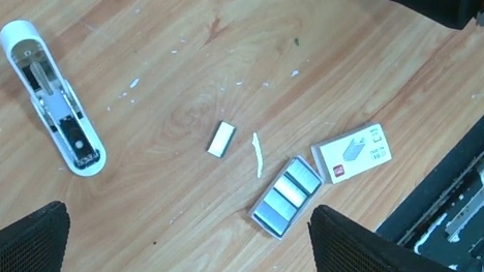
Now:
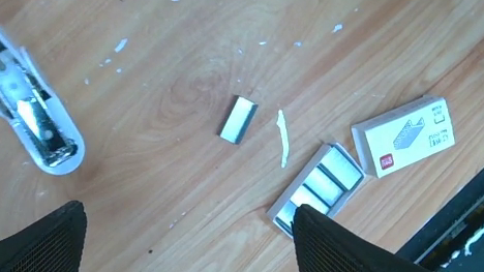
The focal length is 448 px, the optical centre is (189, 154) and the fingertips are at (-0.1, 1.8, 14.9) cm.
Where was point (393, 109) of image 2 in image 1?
[342, 133]
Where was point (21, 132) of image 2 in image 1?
[60, 143]
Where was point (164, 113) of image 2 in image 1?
[166, 133]
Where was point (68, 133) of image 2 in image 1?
[95, 144]
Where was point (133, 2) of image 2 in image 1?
[144, 53]
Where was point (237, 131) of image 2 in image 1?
[221, 148]
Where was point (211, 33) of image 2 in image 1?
[201, 75]
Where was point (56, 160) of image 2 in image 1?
[84, 165]
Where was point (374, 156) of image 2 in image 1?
[329, 167]
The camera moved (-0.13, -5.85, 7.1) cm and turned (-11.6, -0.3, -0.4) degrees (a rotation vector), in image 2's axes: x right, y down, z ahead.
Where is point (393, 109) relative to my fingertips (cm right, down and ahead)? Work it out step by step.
In image 1: (342, 133)
Lens distortion: small
Without the rotation = (342, 133) rotated by (11.6, 0.3, 0.4) degrees = (350, 41)
Disparity in y = 41 - 109 = -68 px
Pixels from centre = 41 - 154 = -113 px
Depth = (focal length × move down - pixels from centre × move ahead) / disparity = (448 × (-5.85) - (-113) × 7.1) / (-68) = (-2620.8 - (-802.3)) / (-68) = -1818.5 / (-68) = 26.7 cm
Right of the camera = (x - centre x) × depth / focal length = (393 - 189) × 26.7 / 448 = 12.2 cm
Down from the camera = (y - centre y) × depth / focal length = (109 - 154) × 26.7 / 448 = -2.7 cm
From the fingertips = (right, down, depth) - fingertips = (12.2, -2.7, 26.7) - (-0.1, 1.8, 14.9) = (12.3, -4.5, 11.8) cm
Between the fingers? no
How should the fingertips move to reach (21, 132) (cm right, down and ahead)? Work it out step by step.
In image 1: (60, 143)
Lens distortion: small
Without the rotation = (60, 143) rotated by (11.6, 0.3, 0.4) degrees = (60, 50)
Disparity in y = 50 - 132 = -82 px
Pixels from centre = 50 - 154 = -104 px
Depth = (focal length × move down - pixels from centre × move ahead) / disparity = (448 × (-5.85) - (-104) × 7.1) / (-82) = (-2620.8 - (-738.4)) / (-82) = -1882.4 / (-82) = 23.0 cm
Right of the camera = (x - centre x) × depth / focal length = (21 - 189) × 23.0 / 448 = -8.6 cm
Down from the camera = (y - centre y) × depth / focal length = (132 - 154) × 23.0 / 448 = -1.1 cm
From the fingertips = (right, down, depth) - fingertips = (-8.6, -1.1, 23.0) - (-0.1, 1.8, 14.9) = (-8.5, -2.9, 8.1) cm
Between the fingers? no
